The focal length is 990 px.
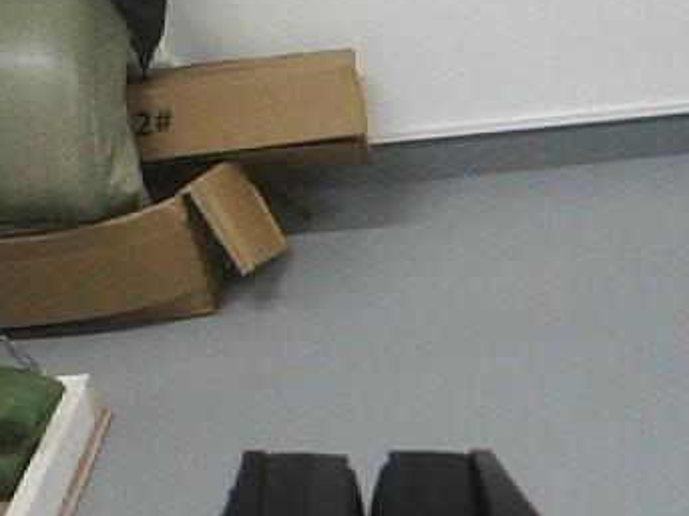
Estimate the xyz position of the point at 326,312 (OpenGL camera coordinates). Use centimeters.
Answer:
(-3.5, -10.5, -193.1)

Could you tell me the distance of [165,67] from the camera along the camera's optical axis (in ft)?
7.463

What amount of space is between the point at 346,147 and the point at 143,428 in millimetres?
726

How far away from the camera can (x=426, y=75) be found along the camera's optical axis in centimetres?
229.1

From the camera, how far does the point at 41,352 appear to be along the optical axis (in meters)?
1.926

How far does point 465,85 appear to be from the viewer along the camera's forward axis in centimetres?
230.0

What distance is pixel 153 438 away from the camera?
5.376ft

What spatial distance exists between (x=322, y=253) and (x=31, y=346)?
0.618 m

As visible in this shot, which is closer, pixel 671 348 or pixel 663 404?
pixel 663 404

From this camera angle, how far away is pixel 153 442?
1633 millimetres

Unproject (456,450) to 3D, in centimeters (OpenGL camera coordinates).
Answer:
(15.2, -26.1, -134.2)

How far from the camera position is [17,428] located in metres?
1.469

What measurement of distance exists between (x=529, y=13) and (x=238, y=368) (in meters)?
1.044

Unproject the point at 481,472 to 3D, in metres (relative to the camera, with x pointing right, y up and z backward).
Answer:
(0.018, -0.029, -0.133)

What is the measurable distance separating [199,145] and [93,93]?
27.6 centimetres

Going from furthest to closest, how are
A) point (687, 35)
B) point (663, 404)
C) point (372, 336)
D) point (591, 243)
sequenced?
point (687, 35) → point (591, 243) → point (372, 336) → point (663, 404)

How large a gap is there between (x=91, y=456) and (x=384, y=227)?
87.5cm

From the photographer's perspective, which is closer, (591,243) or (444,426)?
(444,426)

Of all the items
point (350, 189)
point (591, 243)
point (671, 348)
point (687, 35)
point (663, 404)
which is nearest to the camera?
point (663, 404)

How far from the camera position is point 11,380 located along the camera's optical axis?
5.065 feet

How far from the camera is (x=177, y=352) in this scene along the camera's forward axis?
1.870m

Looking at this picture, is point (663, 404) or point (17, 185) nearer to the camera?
point (663, 404)

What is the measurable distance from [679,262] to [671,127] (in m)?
0.516
